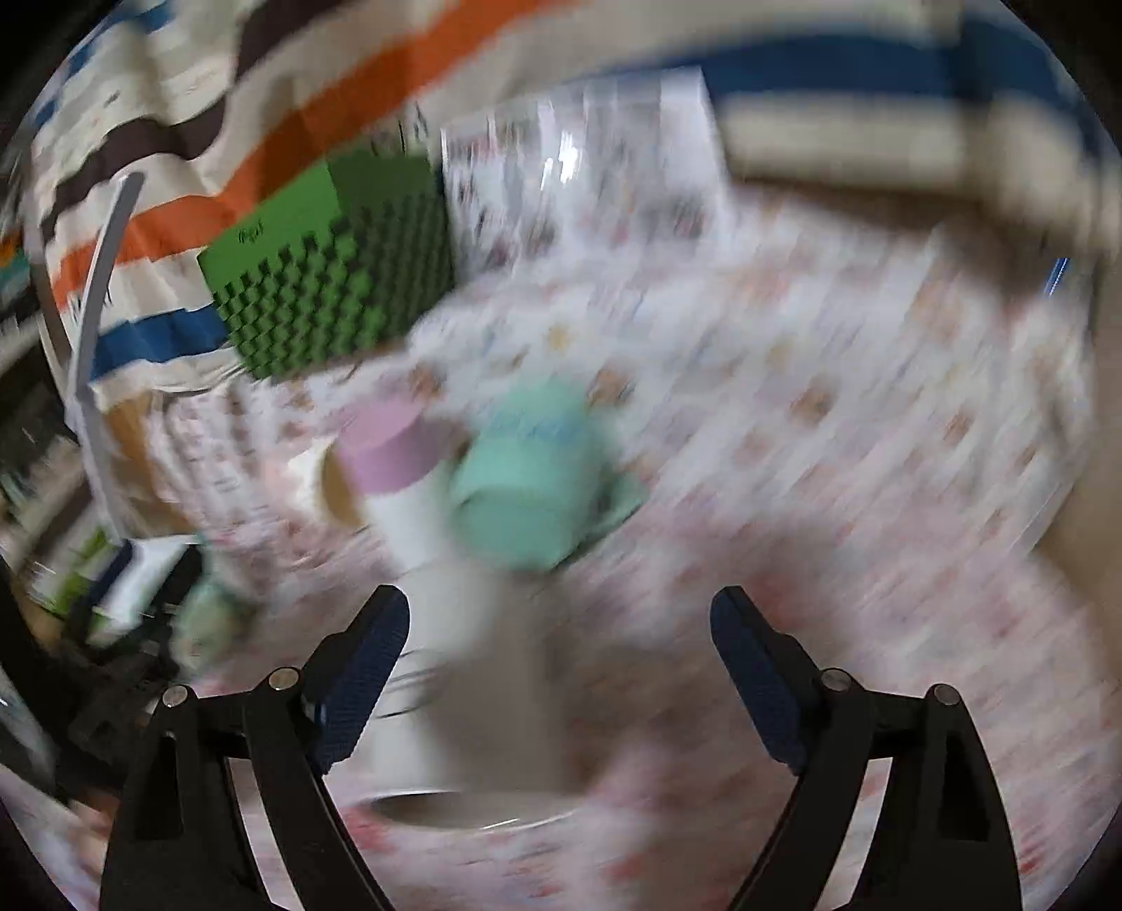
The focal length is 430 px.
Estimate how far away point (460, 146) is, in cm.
29.1
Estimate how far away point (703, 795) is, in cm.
14.3
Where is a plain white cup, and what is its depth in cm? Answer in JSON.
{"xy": [461, 745], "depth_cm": 12.1}
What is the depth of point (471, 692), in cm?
14.0
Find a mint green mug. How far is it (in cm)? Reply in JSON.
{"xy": [539, 488], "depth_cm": 22.7}
